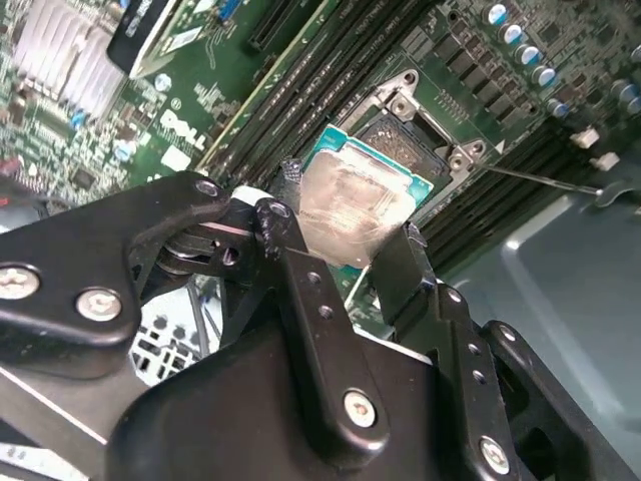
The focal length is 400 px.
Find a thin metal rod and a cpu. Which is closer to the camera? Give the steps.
Thin metal rod: pixel (536, 178), depth ≈ 22.6 cm
Cpu: pixel (350, 205), depth ≈ 14.3 cm
Depths: 14.3 < 22.6
Closer to the camera: cpu
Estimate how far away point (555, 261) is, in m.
0.221
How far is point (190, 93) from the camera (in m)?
0.203
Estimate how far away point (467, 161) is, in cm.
21.7
